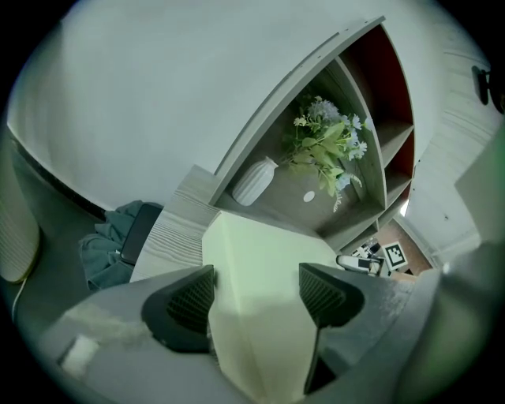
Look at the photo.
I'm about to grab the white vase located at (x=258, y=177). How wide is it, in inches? I'd put it at 2.4 in.
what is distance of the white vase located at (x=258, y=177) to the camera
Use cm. Around 25.8 cm.
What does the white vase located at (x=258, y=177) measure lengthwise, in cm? 12.6 cm.
